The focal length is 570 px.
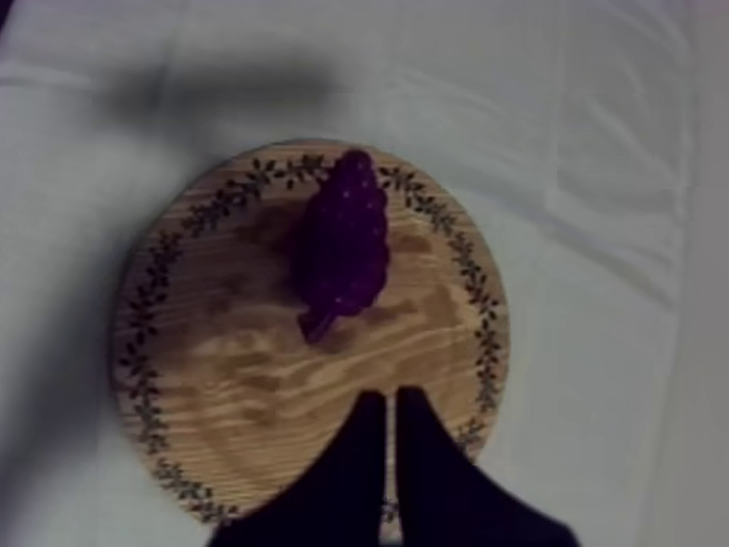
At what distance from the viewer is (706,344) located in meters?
0.517

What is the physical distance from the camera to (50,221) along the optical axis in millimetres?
334

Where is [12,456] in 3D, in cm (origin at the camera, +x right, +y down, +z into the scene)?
(-24.7, 12.5, 32.4)

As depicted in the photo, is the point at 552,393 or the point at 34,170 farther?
the point at 552,393

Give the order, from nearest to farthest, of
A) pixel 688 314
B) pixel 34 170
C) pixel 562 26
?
pixel 34 170 < pixel 562 26 < pixel 688 314

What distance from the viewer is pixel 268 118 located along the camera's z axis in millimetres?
386

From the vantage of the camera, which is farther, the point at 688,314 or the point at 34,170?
the point at 688,314

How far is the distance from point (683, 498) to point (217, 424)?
482mm

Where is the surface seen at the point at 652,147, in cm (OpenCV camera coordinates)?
(29.5, -13.2, 51.9)

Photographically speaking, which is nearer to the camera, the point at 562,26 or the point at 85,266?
the point at 85,266

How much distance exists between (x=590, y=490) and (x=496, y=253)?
0.875 ft

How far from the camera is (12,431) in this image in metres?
0.324

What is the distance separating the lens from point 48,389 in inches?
13.19

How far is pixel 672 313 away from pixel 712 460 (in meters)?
0.166

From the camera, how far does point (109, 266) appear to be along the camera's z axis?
1.149 ft

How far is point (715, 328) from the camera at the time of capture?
512 millimetres

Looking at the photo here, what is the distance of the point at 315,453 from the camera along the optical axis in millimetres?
401

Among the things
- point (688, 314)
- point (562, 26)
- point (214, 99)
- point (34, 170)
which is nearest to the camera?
point (34, 170)

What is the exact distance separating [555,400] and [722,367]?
0.199m

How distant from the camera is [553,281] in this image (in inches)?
18.75

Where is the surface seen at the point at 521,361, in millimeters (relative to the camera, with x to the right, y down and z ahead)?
(134, 76, 467)

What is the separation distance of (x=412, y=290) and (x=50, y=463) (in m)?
0.298
